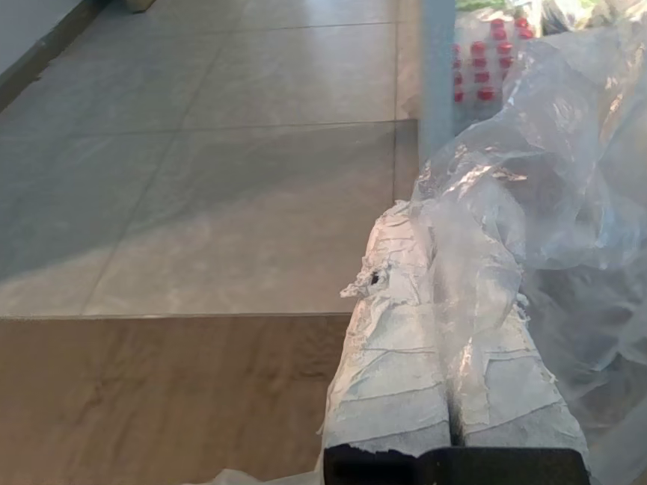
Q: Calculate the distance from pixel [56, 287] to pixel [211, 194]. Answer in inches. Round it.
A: Straight line: 14in.
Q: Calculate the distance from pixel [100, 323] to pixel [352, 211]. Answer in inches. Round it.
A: Straight line: 21in.
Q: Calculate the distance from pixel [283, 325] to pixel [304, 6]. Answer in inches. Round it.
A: Straight line: 56in.
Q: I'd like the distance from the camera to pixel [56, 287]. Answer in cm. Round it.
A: About 105cm from the camera.
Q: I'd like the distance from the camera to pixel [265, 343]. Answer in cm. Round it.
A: The camera is 88cm from pixel [265, 343].
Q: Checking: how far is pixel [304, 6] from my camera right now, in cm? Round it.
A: Looks like 187cm.
